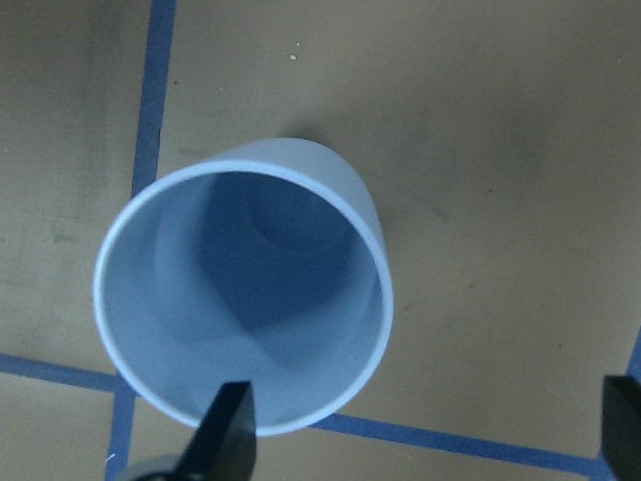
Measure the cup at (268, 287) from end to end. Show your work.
Physical size ≈ 8.0 cm
Edges: (107, 349), (383, 243)
Size in pixels = sqrt((383 - 107)^2 + (349 - 243)^2) = 296 px
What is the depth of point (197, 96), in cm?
24.1
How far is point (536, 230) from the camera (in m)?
0.254
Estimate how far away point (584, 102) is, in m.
0.240
